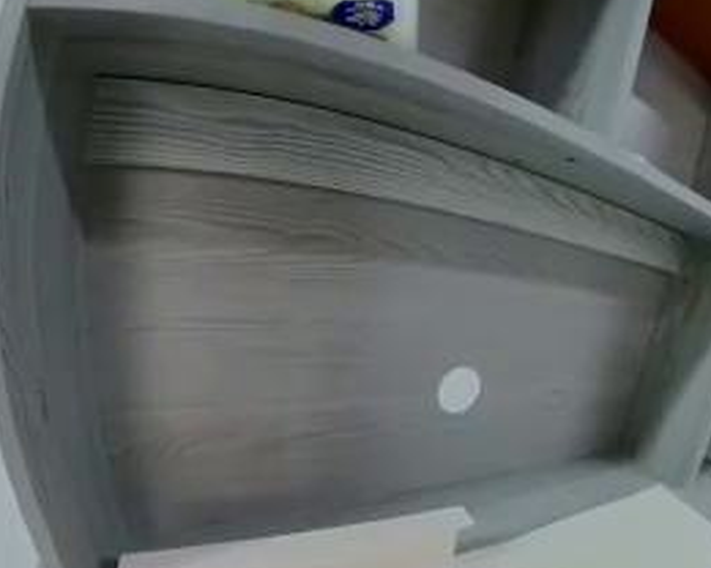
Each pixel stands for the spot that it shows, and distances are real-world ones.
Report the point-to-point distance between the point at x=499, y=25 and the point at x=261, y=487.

roughly 44.5 cm

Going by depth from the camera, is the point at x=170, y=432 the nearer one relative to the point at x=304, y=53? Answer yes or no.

No.

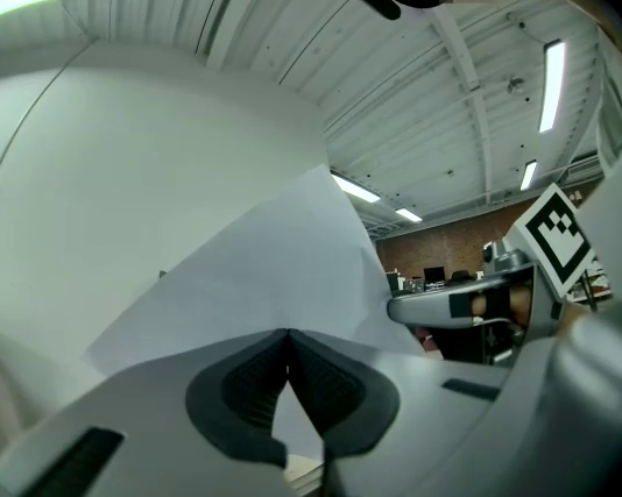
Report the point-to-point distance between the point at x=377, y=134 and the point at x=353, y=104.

roughly 56.2 cm

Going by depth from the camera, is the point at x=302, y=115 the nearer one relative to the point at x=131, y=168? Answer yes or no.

No.

